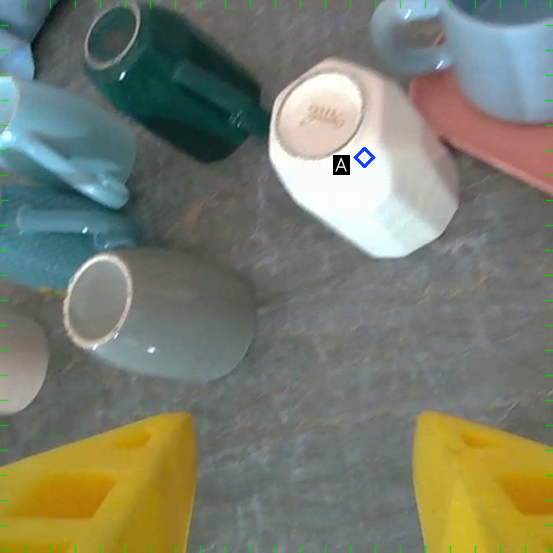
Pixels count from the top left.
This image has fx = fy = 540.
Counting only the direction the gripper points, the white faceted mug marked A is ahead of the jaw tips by 161 millimetres.
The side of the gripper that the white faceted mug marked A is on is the right.
